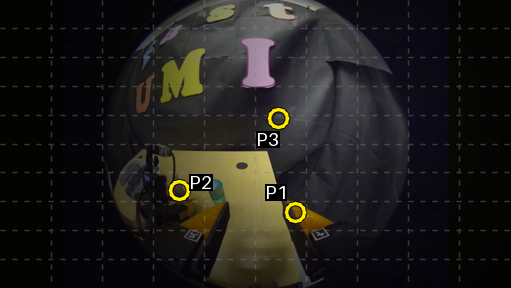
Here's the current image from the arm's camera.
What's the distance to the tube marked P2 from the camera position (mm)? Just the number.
309

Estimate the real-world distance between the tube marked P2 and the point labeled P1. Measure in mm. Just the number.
349

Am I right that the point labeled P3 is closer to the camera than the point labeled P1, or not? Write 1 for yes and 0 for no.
0

